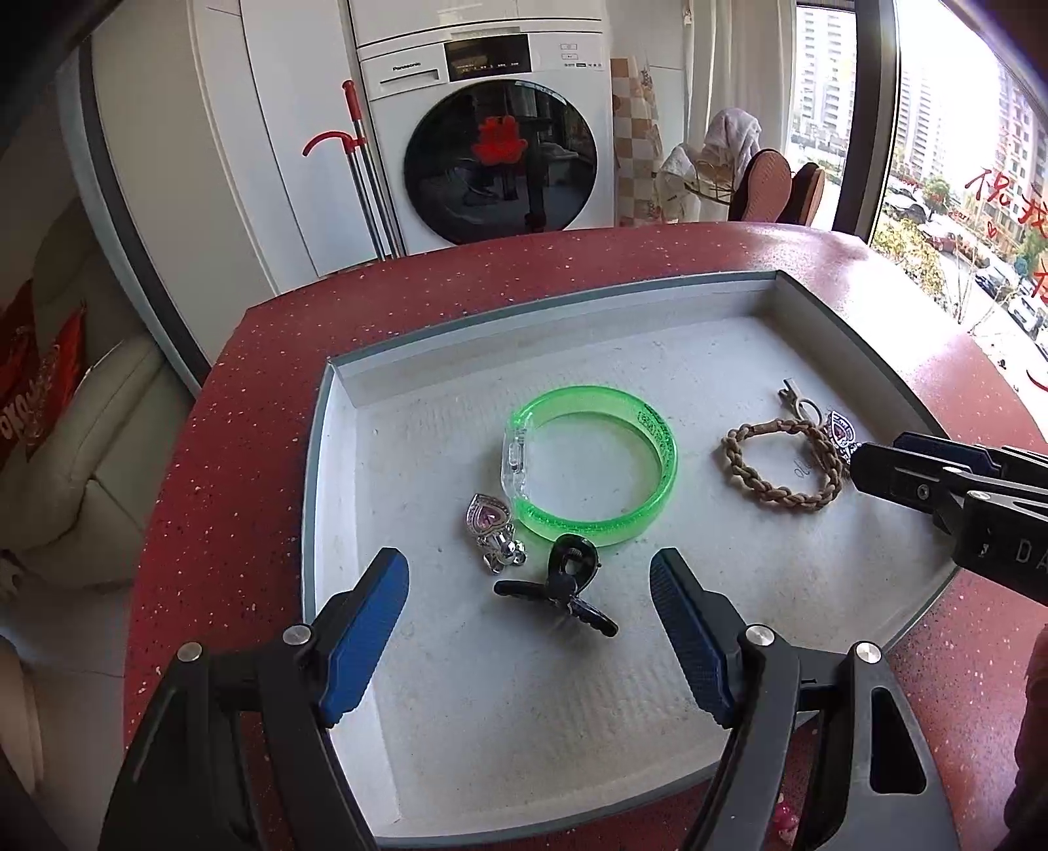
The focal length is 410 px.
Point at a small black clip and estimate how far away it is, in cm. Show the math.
Pixel: (562, 589)
Edge pixels: (557, 605), (583, 537)
Size in pixels = √((583 - 557)² + (605 - 537)²) = 73 px
Real size ≈ 2.4 cm
Depth = focal length × real size / size in pixels = 410 × 2.4 / 73 = 13.5 cm
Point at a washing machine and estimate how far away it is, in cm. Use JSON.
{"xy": [489, 119], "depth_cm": 72.2}
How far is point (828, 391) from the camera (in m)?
0.187
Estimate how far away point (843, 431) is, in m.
0.165
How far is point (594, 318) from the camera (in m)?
0.212
